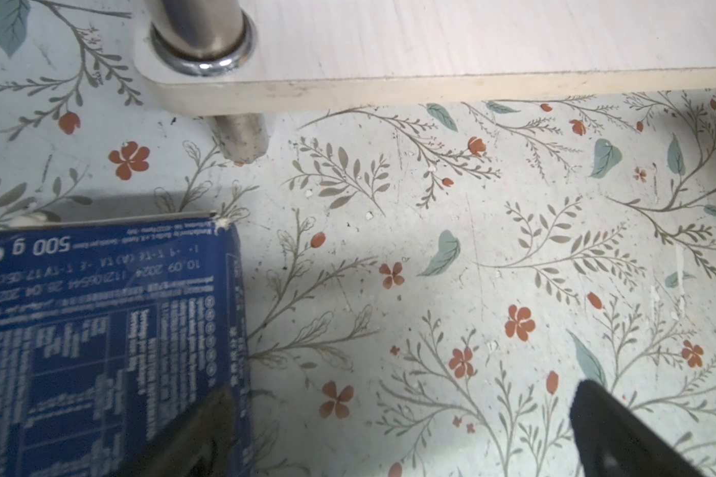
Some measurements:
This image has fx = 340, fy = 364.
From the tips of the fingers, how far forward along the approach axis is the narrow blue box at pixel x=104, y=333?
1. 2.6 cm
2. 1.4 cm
2
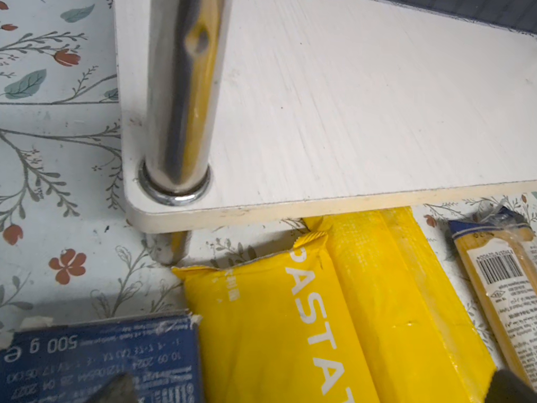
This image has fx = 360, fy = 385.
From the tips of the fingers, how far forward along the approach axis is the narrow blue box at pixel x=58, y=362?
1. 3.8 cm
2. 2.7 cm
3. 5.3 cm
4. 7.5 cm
2
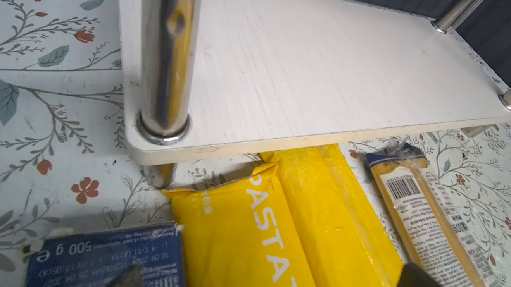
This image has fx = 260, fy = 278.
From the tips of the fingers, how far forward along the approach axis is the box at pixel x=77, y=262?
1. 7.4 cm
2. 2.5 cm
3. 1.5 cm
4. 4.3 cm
2
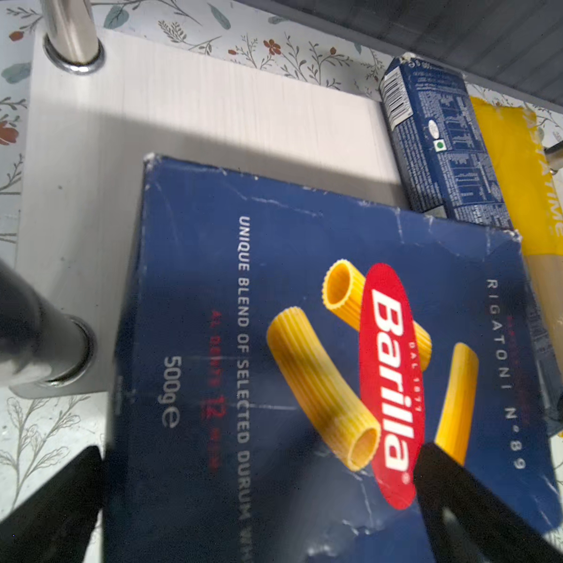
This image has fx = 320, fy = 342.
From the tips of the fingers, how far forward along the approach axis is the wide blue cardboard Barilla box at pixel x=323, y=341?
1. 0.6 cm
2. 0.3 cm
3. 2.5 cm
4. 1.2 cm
3
